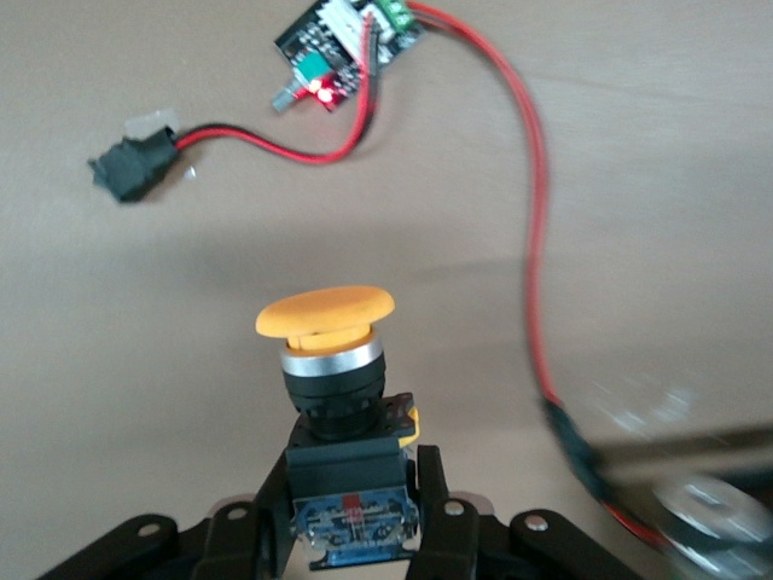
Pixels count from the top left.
Prompt: Using a depth slice that isolates whichever of the black connector and the yellow-capped button located at (327,318) is nearer, would the slice exclude the yellow-capped button located at (327,318)?
Response: no

Prompt: If the yellow-capped button located at (327,318) and the black connector were both pushed rightward across the camera's view, which of the yellow-capped button located at (327,318) or the black connector would be in the lead?
Response: the yellow-capped button

Prompt: Does the black connector appear somewhere other than left of the photo's centre?
Response: no

Prompt: If the lens is focused on the yellow-capped button located at (327,318), should I tell the photographer to turn the focus farther or nearer to sharpen the black connector?
Response: farther

Prompt: Turn the image a quarter turn counterclockwise. Which of the black connector or the yellow-capped button located at (327,318) would then be further left?
Response: the black connector

